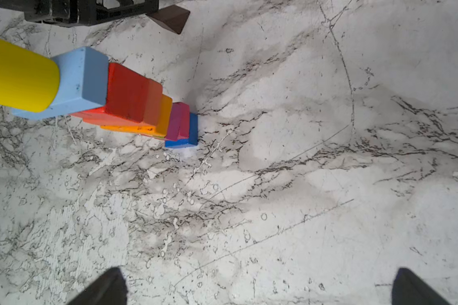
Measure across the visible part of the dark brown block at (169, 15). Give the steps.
Real size ≈ 3.2 cm
Edges: (157, 10), (185, 23)
Size in pixels = √((185 - 157)² + (23 - 10)²) = 31 px
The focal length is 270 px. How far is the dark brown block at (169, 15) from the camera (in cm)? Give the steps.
Depth = focal length × real size / size in pixels = 270 × 3.2 / 31 = 27.9 cm
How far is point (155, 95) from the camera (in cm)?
19.4
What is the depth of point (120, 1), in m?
0.317
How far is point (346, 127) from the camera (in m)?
0.221
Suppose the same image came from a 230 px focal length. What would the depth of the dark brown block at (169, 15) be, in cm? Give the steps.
Depth = focal length × real size / size in pixels = 230 × 3.2 / 31 = 23.7 cm
